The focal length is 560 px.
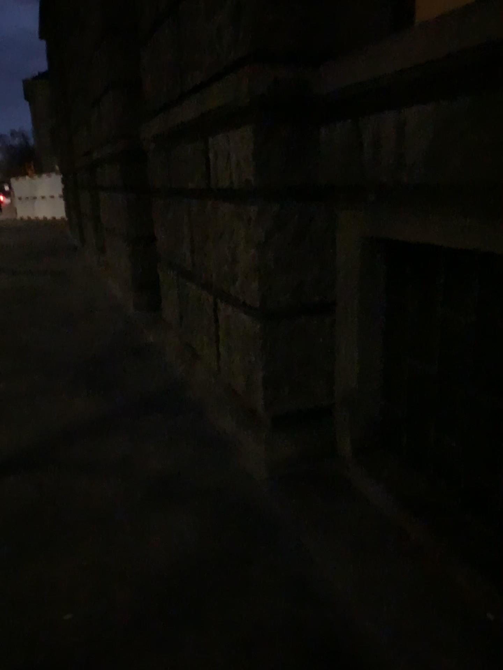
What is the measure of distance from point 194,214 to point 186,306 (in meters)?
0.72

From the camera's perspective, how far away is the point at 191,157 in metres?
3.19

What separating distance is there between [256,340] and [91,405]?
154 cm

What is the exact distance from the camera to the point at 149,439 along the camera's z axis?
303cm

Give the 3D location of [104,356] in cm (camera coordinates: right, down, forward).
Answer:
(-116, 23, 447)

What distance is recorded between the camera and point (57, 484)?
262cm

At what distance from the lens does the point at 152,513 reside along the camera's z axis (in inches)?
93.0

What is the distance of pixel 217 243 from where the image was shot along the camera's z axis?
286 centimetres

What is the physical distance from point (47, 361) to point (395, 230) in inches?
128

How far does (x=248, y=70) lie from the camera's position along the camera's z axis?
90.0 inches

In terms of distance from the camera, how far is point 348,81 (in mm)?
1970

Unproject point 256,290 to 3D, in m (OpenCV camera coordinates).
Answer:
(0.03, -0.16, 2.38)

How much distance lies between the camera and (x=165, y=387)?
12.3 feet

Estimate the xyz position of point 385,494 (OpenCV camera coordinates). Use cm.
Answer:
(55, 68, 228)

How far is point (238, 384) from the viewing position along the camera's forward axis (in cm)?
294
